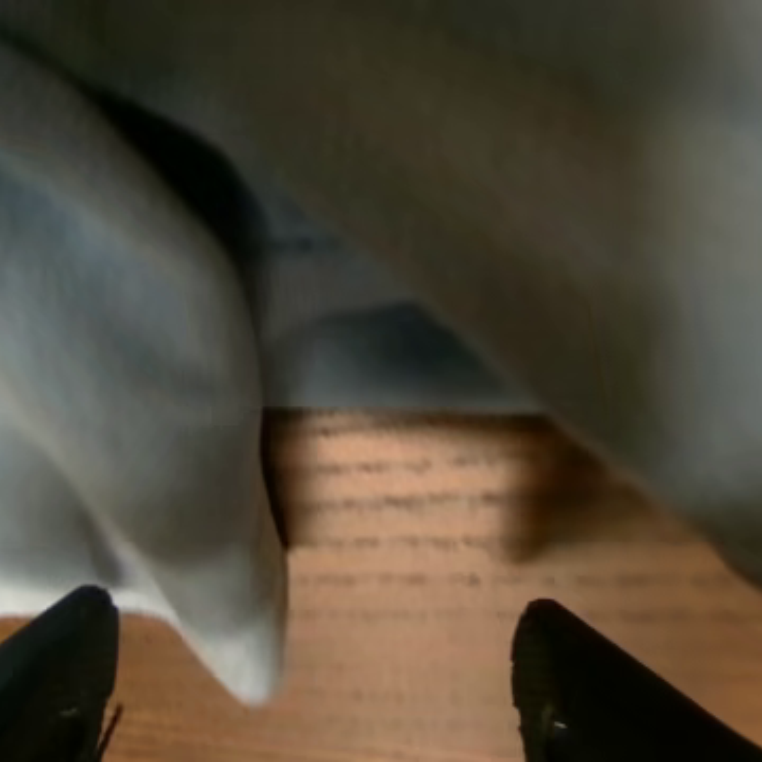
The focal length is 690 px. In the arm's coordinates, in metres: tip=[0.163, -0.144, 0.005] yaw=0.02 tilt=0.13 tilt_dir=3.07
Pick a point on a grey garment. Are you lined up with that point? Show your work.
Grey garment: pixel (667, 187)
Where the gripper would land: (326, 554)
Gap right in the picture ~ 0.039 m
Gap up in the picture ~ 0.057 m
Picture right, in the arm's axes = (cos(yaw), sin(yaw)) = (cos(0.02), sin(0.02)) = (1.000, 0.020)
Picture up, in the arm's axes = (-sin(yaw), cos(yaw)) = (-0.020, 1.000)
Move = gap right * picture right + gap up * picture up = 0.039 * (1.000, 0.020) + 0.057 * (-0.020, 1.000) = (0.038, 0.058) m
New position = tip + move = (0.163, -0.144) + (0.038, 0.058) = (0.201, -0.086) m
Distance to move = sqrt(0.038**2 + 0.058**2) = 0.069 m
Lined up (within 0.02 m)? 0.069 >= 0.02, so no
